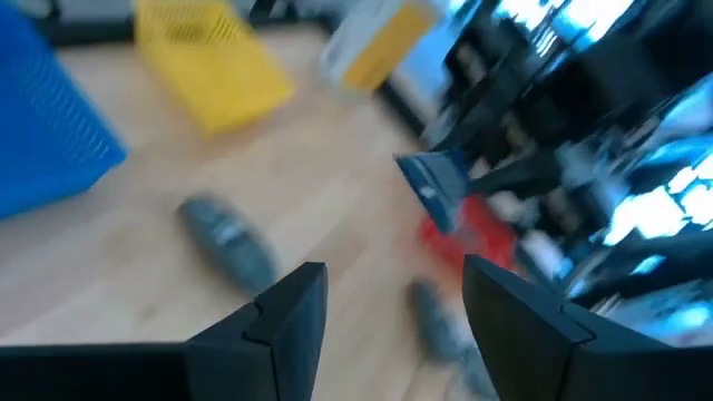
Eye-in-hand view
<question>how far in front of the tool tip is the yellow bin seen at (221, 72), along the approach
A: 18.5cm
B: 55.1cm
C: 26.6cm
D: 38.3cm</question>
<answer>D</answer>
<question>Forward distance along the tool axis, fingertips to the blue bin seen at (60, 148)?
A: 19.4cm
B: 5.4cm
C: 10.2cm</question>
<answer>A</answer>
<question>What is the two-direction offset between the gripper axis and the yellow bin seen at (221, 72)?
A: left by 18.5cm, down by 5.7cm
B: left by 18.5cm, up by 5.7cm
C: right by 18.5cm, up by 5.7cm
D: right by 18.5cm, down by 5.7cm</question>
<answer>B</answer>
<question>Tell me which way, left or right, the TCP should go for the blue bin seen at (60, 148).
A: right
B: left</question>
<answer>B</answer>
